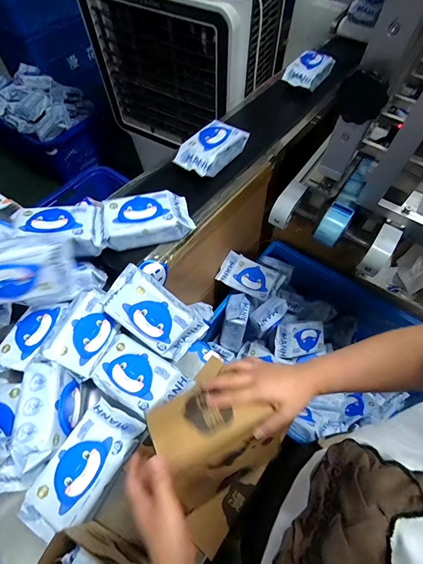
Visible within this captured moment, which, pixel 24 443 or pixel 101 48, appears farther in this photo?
pixel 101 48

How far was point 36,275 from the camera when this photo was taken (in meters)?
0.539

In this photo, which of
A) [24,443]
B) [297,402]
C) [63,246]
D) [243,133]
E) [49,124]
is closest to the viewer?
[297,402]

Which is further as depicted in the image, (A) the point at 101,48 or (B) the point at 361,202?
(A) the point at 101,48

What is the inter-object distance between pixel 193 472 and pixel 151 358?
236mm

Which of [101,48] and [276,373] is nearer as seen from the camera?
[276,373]

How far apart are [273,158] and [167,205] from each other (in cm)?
39.2

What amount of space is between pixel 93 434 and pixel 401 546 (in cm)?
49.3

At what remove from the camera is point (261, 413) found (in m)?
0.426

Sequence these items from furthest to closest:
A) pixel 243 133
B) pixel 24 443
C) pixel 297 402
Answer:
1. pixel 243 133
2. pixel 24 443
3. pixel 297 402

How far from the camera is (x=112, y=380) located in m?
0.577

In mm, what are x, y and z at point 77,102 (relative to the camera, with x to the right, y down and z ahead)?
(-750, -1008, 1656)

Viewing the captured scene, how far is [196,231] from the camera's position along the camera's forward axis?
0.727m

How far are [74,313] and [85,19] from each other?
1.148 metres

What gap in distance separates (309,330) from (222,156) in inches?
24.40

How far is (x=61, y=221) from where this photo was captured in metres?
0.627

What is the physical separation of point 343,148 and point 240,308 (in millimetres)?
527

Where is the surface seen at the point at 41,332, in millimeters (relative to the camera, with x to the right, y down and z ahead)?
(-355, 106, 617)

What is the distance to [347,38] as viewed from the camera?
114.8cm

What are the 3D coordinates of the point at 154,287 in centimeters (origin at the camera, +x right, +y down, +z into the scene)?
(-11.8, 1.1, 61.6)

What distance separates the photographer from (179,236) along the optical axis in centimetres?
68.9

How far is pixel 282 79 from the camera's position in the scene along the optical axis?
1008mm

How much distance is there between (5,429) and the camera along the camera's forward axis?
52.1cm
